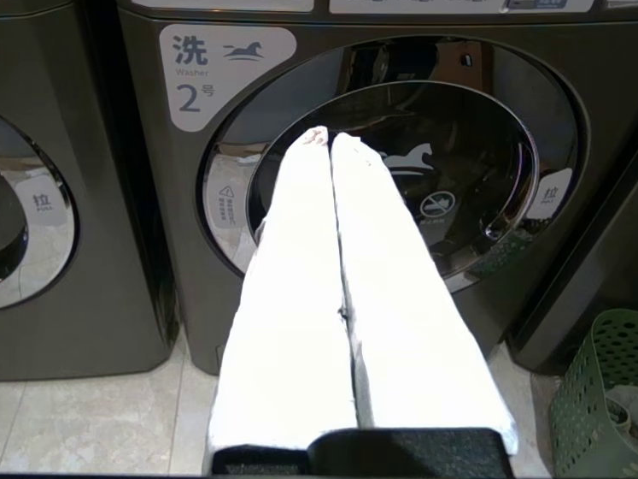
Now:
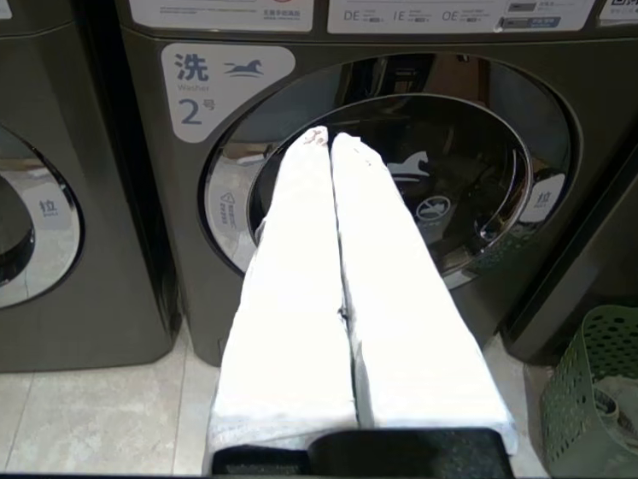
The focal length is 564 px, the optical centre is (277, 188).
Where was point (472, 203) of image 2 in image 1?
[476, 202]
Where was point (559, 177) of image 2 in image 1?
[566, 171]
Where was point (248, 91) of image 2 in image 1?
[248, 76]
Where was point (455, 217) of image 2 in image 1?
[459, 216]
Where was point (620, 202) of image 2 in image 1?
[629, 199]
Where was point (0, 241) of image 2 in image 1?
out of view
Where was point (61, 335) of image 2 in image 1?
[54, 341]
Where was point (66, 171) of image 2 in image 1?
[61, 165]
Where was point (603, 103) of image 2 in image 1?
[611, 91]
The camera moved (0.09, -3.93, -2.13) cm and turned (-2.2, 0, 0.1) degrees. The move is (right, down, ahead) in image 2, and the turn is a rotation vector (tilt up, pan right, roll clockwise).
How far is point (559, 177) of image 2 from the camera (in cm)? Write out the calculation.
Same point in image 1: (566, 171)
Lens distortion: small
With the camera's turn undone = (566, 171) rotated by (2.2, 0, -0.1) degrees = (567, 149)
Shift in y = 149 - 177 = -28 px
Pixels from centre = 149 - 188 = -39 px
Depth = (focal length × move down - pixels from centre × move ahead) / shift = (564 × (-3.93) - (-39) × (-2.13)) / (-28) = (-2216.52 - 83.07) / (-28) = -2299.59 / (-28) = 82.1 cm
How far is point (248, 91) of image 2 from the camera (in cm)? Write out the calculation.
Same point in image 1: (248, 76)
Lens distortion: small
With the camera's turn undone = (248, 76) rotated by (2.2, 0, -0.1) degrees = (248, 53)
Shift in y = 53 - 91 = -38 px
Pixels from centre = 53 - 188 = -135 px
Depth = (focal length × move down - pixels from centre × move ahead) / shift = (564 × (-3.93) - (-135) × (-2.13)) / (-38) = (-2216.52 - 287.55) / (-38) = -2504.07 / (-38) = 65.9 cm
